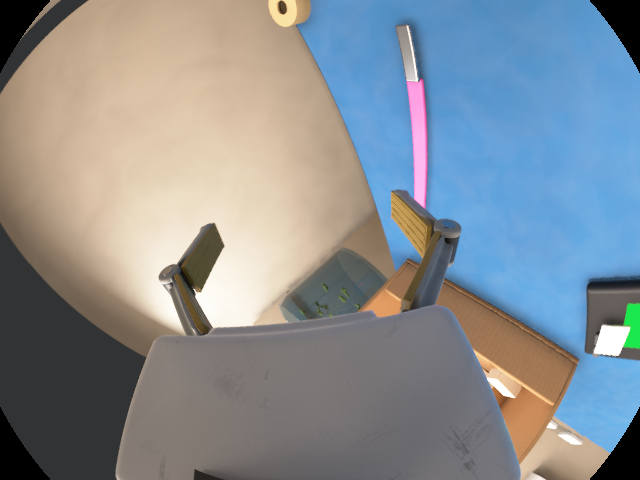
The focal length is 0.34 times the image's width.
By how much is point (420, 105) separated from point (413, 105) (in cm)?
1.0

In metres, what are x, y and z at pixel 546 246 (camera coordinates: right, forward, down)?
(0.283, 0.165, 0.008)

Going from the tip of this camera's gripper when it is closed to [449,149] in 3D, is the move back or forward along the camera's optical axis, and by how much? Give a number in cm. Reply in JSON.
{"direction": "forward", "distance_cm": 5.0}

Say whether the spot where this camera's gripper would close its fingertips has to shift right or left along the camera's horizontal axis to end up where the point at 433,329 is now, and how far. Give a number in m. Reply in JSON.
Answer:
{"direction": "right", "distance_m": 0.042}

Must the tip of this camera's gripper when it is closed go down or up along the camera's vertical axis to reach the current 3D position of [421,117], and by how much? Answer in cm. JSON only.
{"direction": "up", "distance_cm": 13.0}

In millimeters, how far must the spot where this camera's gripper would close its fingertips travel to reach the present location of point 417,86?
198

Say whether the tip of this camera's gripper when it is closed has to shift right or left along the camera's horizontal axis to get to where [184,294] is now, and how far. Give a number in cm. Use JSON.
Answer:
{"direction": "left", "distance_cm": 5.7}

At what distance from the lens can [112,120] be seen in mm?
631

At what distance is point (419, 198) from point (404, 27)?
0.827 ft

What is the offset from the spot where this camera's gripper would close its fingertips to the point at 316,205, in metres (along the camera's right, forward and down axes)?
(-0.011, 1.389, -0.232)

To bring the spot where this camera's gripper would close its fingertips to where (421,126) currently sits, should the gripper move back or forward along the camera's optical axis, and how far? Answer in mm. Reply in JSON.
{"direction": "forward", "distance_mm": 52}

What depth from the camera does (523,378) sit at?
0.648 feet

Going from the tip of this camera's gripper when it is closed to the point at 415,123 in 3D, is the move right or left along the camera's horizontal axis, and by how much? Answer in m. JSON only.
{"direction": "right", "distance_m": 0.134}

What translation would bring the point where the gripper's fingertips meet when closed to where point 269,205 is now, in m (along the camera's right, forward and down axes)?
(-0.310, 1.189, -0.204)

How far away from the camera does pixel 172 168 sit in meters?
0.944

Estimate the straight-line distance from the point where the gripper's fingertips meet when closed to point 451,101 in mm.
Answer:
205

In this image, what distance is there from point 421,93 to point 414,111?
2.8cm

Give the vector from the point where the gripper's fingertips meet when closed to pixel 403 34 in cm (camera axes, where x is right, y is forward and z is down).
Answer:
(9.9, -3.3, -19.1)

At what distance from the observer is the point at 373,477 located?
0.80 inches

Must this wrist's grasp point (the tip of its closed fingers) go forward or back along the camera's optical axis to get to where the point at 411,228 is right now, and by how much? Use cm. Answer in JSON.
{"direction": "back", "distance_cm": 3.5}
